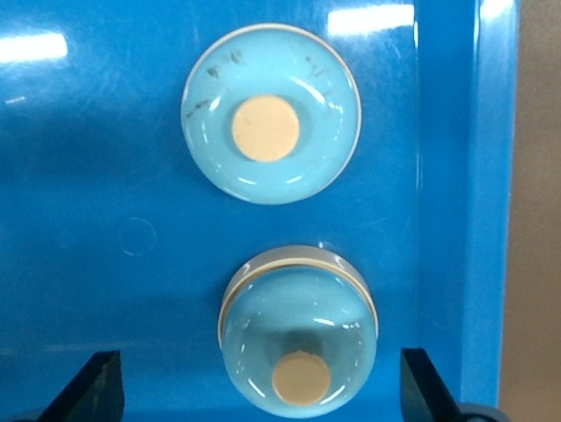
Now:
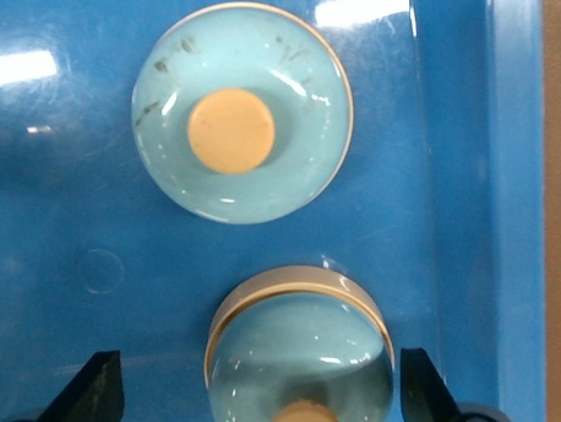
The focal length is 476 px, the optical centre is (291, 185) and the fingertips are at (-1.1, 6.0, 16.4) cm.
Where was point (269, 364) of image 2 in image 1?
[275, 322]
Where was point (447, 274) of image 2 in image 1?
[427, 264]
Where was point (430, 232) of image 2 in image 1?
[415, 226]
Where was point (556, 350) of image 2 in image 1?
[515, 338]
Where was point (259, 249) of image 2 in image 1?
[271, 229]
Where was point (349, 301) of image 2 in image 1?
[343, 276]
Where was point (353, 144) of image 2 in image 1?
[358, 147]
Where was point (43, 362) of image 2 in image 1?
[80, 311]
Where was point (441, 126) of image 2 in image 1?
[431, 139]
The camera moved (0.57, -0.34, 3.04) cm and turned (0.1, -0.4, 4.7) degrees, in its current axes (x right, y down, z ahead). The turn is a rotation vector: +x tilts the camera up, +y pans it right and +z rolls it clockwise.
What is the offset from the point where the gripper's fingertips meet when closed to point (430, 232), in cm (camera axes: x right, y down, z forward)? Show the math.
Same point in image 1: (415, 226)
Lens distortion: small
With the camera's turn undone = (415, 226) rotated by (-0.1, 0.4, -4.7) degrees = (422, 216)
Disparity in y = 216 - 232 = -16 px
Pixels from centre = 216 - 185 = 31 px
Depth = (focal length × move down - pixels from centre × move ahead) / disparity = (476 × (-0.34) - 31 × 3.04) / (-16) = (-161.84 - 94.24) / (-16) = -256.08 / (-16) = 16.0 cm
Right of the camera = (x - centre x) × depth / focal length = (430 - 291) × 16.0 / 476 = 4.7 cm
Down from the camera = (y - centre y) × depth / focal length = (232 - 185) × 16.0 / 476 = 1.6 cm
From the fingertips = (right, down, depth) - fingertips = (4.7, 1.6, 16.0) - (-1.1, 6.0, 16.4) = (5.8, -4.4, -0.4) cm
Would the fingertips close on that exact spot? no
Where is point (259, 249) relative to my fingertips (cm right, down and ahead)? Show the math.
Same point in image 1: (271, 229)
Lens distortion: small
With the camera's turn undone = (271, 229) rotated by (-0.1, 0.4, -4.7) degrees = (278, 231)
Disparity in x = 278 - 259 = 19 px
Pixels from centre = 278 - 291 = -13 px
Depth = (focal length × move right - pixels from centre × move ahead) / disparity = (476 × 0.57 - (-13) × 3.04) / 19 = (271.32 - (-39.52)) / 19 = 310.84 / 19 = 16.4 cm
Right of the camera = (x - centre x) × depth / focal length = (259 - 291) × 16.4 / 476 = -1.1 cm
Down from the camera = (y - centre y) × depth / focal length = (249 - 185) × 16.4 / 476 = 2.2 cm
From the fingertips = (right, down, depth) - fingertips = (-1.1, 2.2, 16.4) - (-1.1, 6.0, 16.4) = (0.0, -3.8, 0.0) cm
Would the fingertips close on that exact spot? no
